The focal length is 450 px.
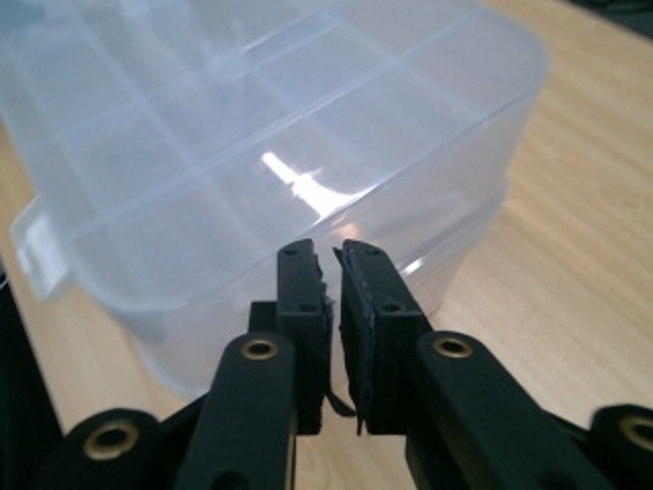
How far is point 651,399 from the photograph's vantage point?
0.27 m

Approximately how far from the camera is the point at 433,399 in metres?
0.06

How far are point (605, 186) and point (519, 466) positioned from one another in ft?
1.22

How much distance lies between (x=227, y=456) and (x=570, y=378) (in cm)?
28.7

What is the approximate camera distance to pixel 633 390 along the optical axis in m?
0.28

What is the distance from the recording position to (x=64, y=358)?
0.29m

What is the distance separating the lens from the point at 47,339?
11.66 inches

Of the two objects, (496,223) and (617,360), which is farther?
(496,223)

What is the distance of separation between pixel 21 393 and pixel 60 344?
0.04m

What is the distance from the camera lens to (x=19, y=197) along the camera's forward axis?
1.208ft

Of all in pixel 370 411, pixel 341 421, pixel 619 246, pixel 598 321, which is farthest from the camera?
pixel 619 246

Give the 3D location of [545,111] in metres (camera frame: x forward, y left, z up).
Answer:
(0.404, -0.191, 0.117)

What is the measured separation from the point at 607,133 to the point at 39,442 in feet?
1.62

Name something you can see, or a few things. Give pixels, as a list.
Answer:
- box (268, 131)

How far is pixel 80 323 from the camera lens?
30.3cm

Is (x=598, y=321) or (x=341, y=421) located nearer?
(x=341, y=421)

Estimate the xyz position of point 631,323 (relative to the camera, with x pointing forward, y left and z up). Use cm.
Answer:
(29.9, -19.4, -5.0)

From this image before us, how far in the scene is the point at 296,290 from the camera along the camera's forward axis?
0.284 feet
